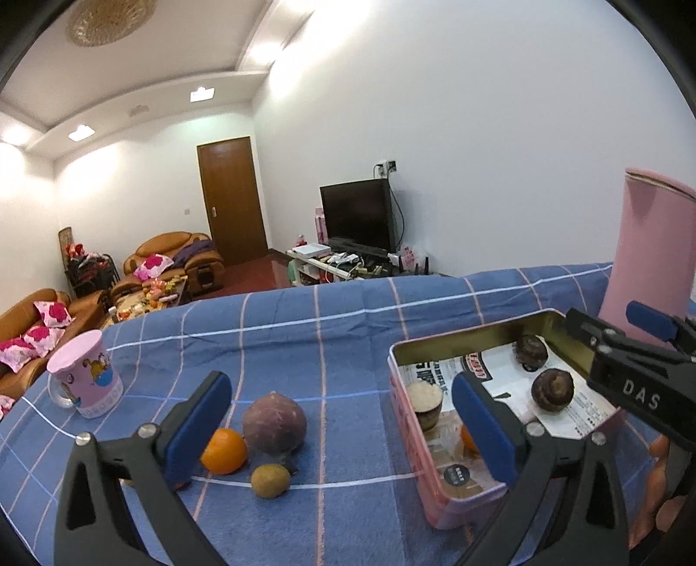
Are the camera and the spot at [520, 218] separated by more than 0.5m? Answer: Yes.
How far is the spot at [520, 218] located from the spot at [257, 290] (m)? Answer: 2.65m.
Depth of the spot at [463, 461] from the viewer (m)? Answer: 0.15m.
